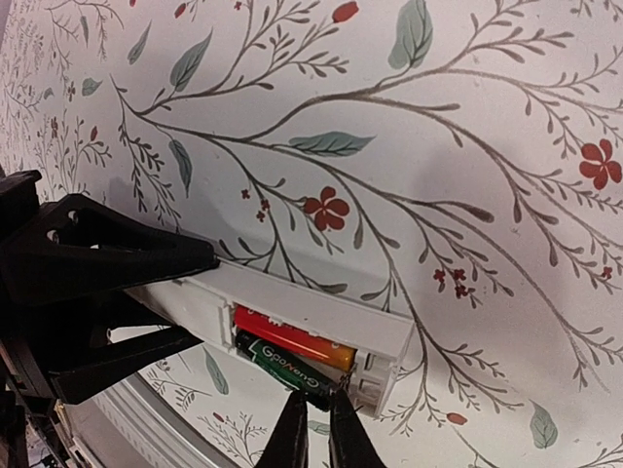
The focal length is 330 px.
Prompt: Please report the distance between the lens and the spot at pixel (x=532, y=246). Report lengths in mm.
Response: ~82 mm

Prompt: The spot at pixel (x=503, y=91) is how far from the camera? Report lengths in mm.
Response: ~77 mm

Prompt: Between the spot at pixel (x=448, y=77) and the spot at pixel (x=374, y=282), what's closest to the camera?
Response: The spot at pixel (x=448, y=77)

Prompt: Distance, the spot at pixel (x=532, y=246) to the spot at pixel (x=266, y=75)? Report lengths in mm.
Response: ~104 mm

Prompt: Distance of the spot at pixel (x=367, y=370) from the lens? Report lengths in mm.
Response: ~91 mm

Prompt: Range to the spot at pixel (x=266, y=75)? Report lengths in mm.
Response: ~109 mm

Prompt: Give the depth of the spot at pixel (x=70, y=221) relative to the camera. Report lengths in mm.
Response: ~110 mm

